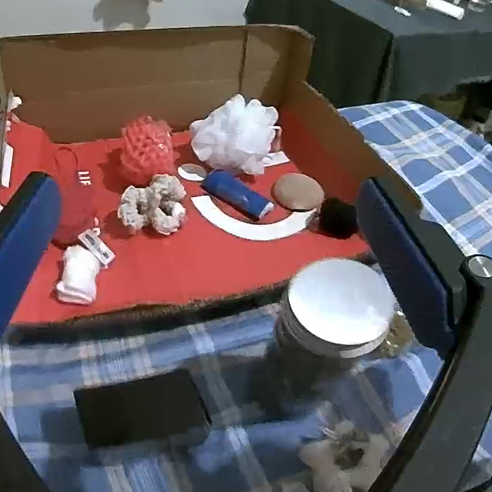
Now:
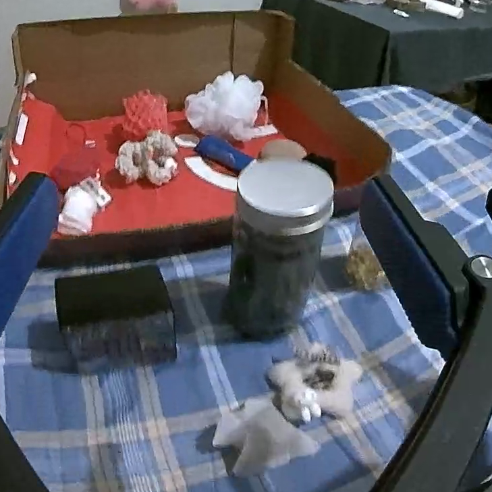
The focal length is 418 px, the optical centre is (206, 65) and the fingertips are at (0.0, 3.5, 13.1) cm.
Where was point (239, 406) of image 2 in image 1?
out of view
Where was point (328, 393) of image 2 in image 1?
[358, 471]
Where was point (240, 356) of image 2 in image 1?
[269, 436]
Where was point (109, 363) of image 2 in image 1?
[133, 451]
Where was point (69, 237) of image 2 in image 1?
[72, 307]
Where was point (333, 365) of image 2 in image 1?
[362, 442]
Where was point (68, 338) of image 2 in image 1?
[88, 429]
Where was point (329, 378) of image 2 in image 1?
[358, 456]
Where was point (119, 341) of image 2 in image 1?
[143, 430]
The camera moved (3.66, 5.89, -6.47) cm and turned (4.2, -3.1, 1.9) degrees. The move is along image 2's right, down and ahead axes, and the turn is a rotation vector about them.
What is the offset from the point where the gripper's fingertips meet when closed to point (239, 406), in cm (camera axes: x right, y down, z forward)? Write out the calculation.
Match in image 1: out of view, so can't triangulate
Estimated depth ~ 19.4 cm
Right of the camera ~ 2.1 cm
Down from the camera ~ 21.2 cm
From the fingertips = (right, down, depth) - fingertips = (2.1, 21.2, 19.4) - (0.0, 3.5, 13.1) = (2.1, 17.7, 6.3) cm
Is that point where the fingertips would close? no
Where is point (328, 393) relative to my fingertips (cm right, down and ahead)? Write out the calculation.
Match in image 1: (358, 471)
Lens distortion: too large to triangulate
Estimated depth ~ 19.2 cm
Right of the camera ~ 7.6 cm
Down from the camera ~ 20.5 cm
From the fingertips = (right, down, depth) - fingertips = (7.6, 20.5, 19.2) - (0.0, 3.5, 13.1) = (7.6, 17.0, 6.1) cm
Is that point where the fingertips would close? no
